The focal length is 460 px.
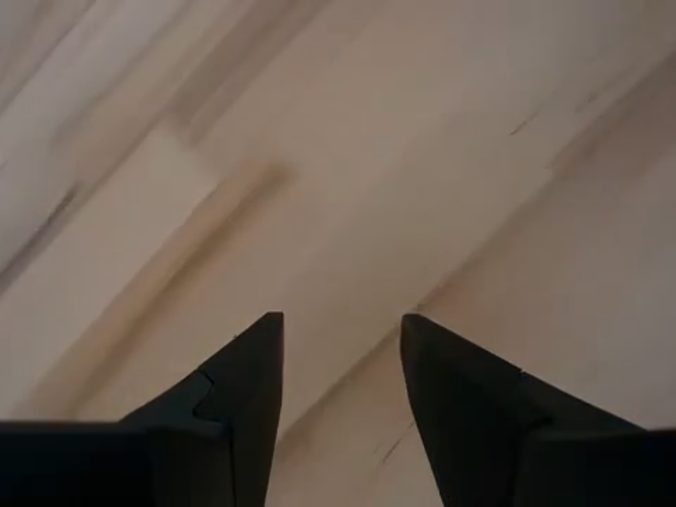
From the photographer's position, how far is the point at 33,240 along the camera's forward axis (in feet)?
0.665

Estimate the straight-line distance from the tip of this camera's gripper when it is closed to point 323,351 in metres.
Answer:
0.072

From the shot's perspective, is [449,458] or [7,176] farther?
[7,176]

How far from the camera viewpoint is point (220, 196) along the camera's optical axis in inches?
7.52

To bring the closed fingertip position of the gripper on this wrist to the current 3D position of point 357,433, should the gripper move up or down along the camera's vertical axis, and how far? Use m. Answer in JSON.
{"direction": "down", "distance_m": 0.049}

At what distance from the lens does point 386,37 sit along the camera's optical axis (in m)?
0.187

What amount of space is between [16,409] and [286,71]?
194 mm

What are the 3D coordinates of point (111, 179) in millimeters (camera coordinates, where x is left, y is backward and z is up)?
(102, -199, 33)

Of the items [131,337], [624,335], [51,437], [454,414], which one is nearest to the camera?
[51,437]

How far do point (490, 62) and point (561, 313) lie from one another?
98 millimetres

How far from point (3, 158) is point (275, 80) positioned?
5.48 inches

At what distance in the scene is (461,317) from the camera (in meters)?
0.173

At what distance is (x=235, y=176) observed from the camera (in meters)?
0.191

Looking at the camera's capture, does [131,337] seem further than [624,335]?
Yes

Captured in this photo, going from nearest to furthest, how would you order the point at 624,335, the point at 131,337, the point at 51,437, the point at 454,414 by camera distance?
the point at 51,437
the point at 454,414
the point at 624,335
the point at 131,337

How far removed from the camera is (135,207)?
19.6 cm

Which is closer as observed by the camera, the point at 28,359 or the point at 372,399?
the point at 372,399

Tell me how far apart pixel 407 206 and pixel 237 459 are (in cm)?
13.4

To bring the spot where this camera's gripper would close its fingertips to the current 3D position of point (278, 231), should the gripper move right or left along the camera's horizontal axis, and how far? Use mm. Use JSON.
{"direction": "left", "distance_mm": 27}

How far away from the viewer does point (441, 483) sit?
8.2cm

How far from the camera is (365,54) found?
187 mm

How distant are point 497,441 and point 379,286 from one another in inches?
4.52

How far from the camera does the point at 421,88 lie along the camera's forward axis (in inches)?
7.20

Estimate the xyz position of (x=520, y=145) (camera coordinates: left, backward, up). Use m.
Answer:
(-0.068, -0.176, 0.040)

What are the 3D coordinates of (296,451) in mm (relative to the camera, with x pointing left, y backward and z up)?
(17, -177, -78)

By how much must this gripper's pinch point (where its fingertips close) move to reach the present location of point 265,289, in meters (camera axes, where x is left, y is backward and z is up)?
(0.032, -0.075, 0.005)

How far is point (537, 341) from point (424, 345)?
9.8 cm
